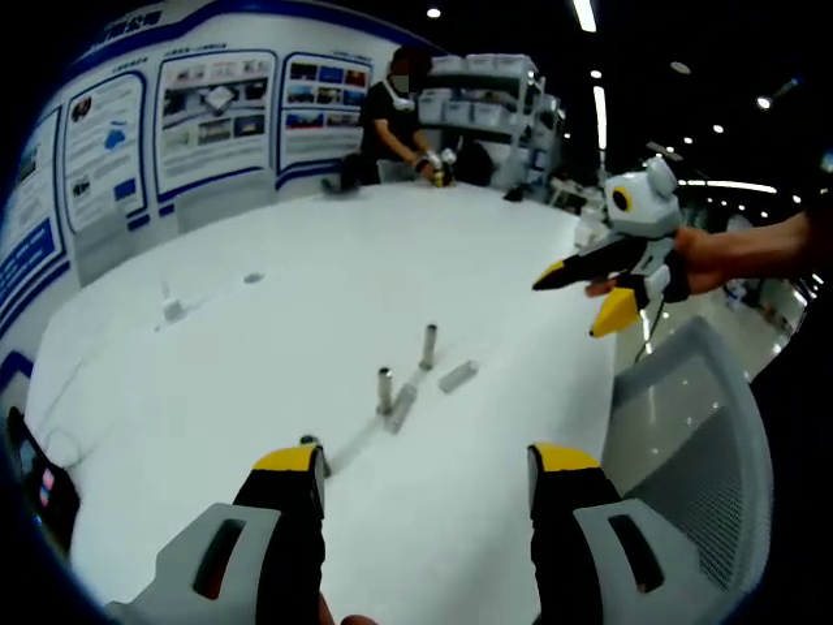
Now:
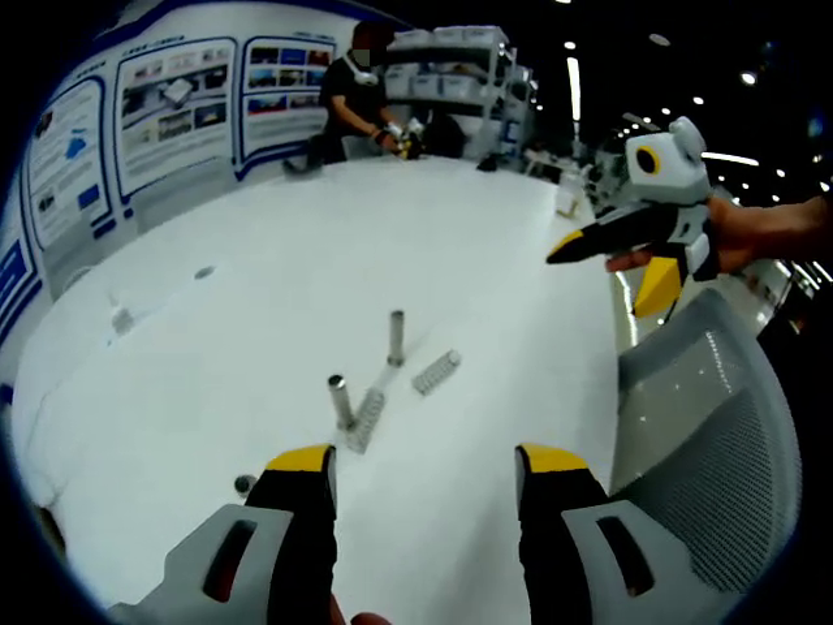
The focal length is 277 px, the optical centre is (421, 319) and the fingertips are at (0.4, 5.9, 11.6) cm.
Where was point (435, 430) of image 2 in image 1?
[455, 421]
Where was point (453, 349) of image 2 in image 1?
[473, 359]
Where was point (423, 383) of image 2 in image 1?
[447, 384]
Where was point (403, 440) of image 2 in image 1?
[428, 427]
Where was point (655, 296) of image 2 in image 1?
[611, 320]
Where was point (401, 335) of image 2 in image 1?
[433, 344]
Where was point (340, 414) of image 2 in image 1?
[381, 400]
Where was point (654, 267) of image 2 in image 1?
[611, 296]
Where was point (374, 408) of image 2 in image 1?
[407, 399]
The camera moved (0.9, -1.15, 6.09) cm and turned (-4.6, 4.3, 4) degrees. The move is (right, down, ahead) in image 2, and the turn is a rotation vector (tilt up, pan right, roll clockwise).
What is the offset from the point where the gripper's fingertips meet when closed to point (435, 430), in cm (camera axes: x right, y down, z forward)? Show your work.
Same point in image 1: (455, 421)
Lens distortion: small
With the camera's turn undone = (455, 421) rotated by (4.6, -4.3, -4) degrees = (439, 394)
Shift in y = 394 - 430 = -36 px
Pixels from centre = 394 - 319 = 75 px
Depth = (focal length * move down - pixels from centre * move ahead) / shift = (277 * (-1.15) - 75 * 6.09) / (-36) = (-318.55 - 456.75) / (-36) = -775.3 / (-36) = 21.5 cm
Right of the camera ~ 1.1 cm
Down from the camera ~ 9.2 cm
From the fingertips = (right, down, depth) - fingertips = (1.1, 9.2, 21.5) - (0.4, 5.9, 11.6) = (0.7, 3.3, 9.9) cm
Would the fingertips close on that exact spot? no
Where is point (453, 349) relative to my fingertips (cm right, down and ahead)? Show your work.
Same point in image 1: (473, 359)
Lens distortion: small
With the camera's turn undone = (473, 359) rotated by (4.6, -4.3, -4) degrees = (453, 333)
Shift in y = 333 - 349 = -16 px
Pixels from centre = 333 - 319 = 14 px
Depth = (focal length * move down - pixels from centre * move ahead) / shift = (277 * (-1.15) - 14 * 6.09) / (-16) = (-318.55 - 85.26) / (-16) = -403.81 / (-16) = 25.2 cm
Right of the camera = (x - centre x) * depth / focal length = (453 - 421) * 25.2 / 277 = 2.9 cm
Down from the camera = (y - centre y) * depth / focal length = (349 - 319) * 25.2 / 277 = 2.7 cm
From the fingertips = (right, down, depth) - fingertips = (2.9, 2.7, 25.2) - (0.4, 5.9, 11.6) = (2.5, -3.2, 13.6) cm
Would the fingertips close on that exact spot? no
